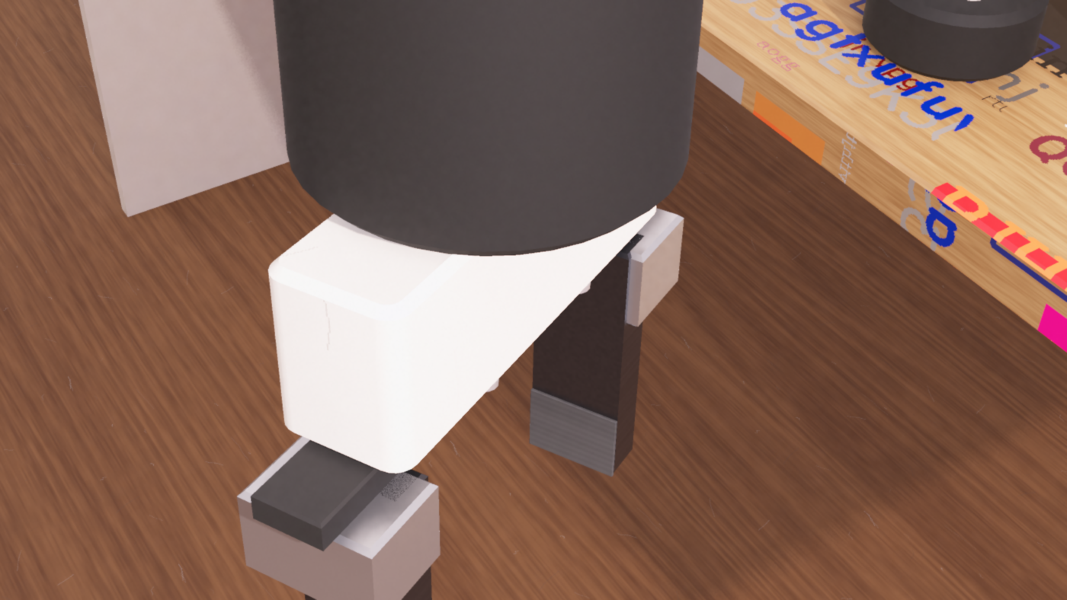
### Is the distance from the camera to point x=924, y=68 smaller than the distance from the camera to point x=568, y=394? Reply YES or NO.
NO.

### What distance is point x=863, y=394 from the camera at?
Maybe 68.0 inches.

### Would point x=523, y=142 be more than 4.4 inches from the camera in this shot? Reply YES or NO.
YES.

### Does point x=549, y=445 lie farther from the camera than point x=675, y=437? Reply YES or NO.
NO.

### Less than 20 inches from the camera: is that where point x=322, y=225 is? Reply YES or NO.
YES.

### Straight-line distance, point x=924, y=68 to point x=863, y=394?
Approximately 42.8 inches.

